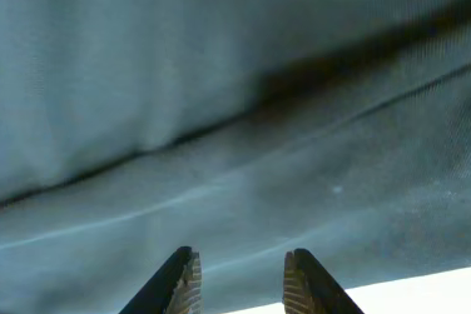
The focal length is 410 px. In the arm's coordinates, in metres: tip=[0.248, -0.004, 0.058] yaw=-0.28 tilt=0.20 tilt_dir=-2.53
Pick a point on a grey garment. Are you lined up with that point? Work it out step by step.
Grey garment: at (125, 98)
Going straight down, the gripper lands at: (265, 113)
Error right in the picture ≈ -0.054 m
Error up in the picture ≈ 0.001 m
Picture right, in the arm's axes = (cos(yaw), sin(yaw)) = (cos(-0.28), sin(-0.28)) = (0.961, -0.276)
Picture up, in the arm's axes = (-sin(yaw), cos(yaw)) = (0.276, 0.961)
Move = error right × picture right + error up × picture up = -0.054 × (0.961, -0.276) + 0.001 × (0.276, 0.961) = (-0.052, 0.016) m
Target = tip + move = (0.248, -0.004) + (-0.052, 0.016) = (0.196, 0.012) m
Length of the move = √((-0.052)² + 0.016²) = 0.054 m
Lined up (within 0.02 m)? 0.054 ≥ 0.02, so no
